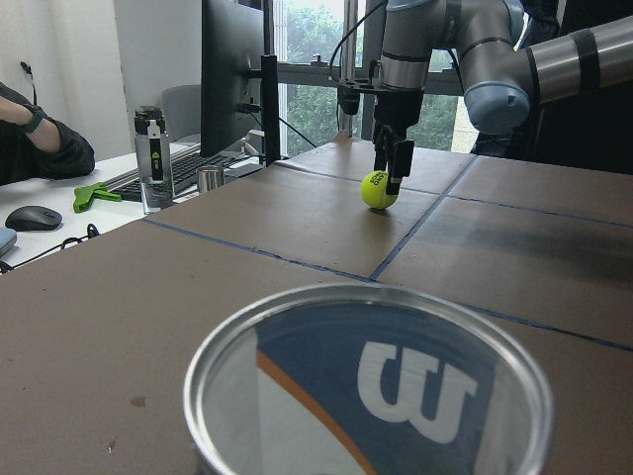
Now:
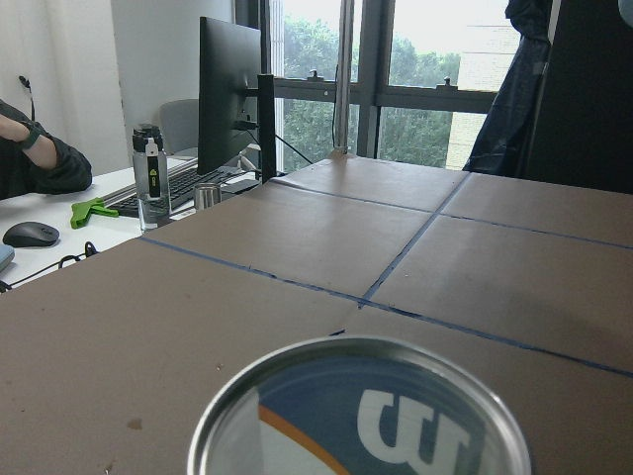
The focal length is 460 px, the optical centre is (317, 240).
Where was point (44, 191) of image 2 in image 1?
[46, 176]
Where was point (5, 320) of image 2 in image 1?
[6, 299]
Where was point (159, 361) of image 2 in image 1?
[163, 340]
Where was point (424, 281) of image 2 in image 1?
[432, 261]
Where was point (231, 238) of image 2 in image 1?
[235, 220]
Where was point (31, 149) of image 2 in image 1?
[34, 133]
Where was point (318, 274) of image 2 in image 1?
[324, 254]
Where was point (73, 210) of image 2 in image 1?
[76, 194]
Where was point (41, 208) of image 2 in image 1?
[43, 192]
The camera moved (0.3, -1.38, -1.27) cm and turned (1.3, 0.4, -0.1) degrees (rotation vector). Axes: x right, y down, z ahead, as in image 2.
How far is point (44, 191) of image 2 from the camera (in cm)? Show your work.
In image 1: (46, 176)
Lens distortion: small
With the camera's turn undone = (46, 176) rotated by (-1.3, -0.4, 0.1) degrees = (43, 186)
Shift in y = 186 - 191 = -5 px, too small to triangulate
Depth ~ 126.0 cm
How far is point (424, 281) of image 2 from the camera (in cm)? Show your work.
In image 1: (432, 261)
Lens distortion: small
With the camera's turn undone = (432, 261) rotated by (-1.3, -0.4, 0.1) degrees = (429, 272)
Shift in y = 272 - 281 = -9 px, too small to triangulate
Depth ~ 64.4 cm
